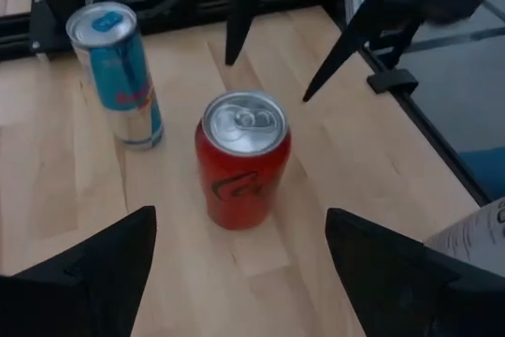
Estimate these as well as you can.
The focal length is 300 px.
What is the white can located at (480, 240)'s position relative to the fingertips, in the tool frame? Roughly is fine. Tell me briefly.
Answer:
Roughly 5 inches to the right, 1 inch down and 2 inches forward.
How far off are the gripper fingertips from the red can located at (243, 132)? Roughly is fine. Tell me briefly.
Answer:
Around 4 inches to the red can located at (243, 132).
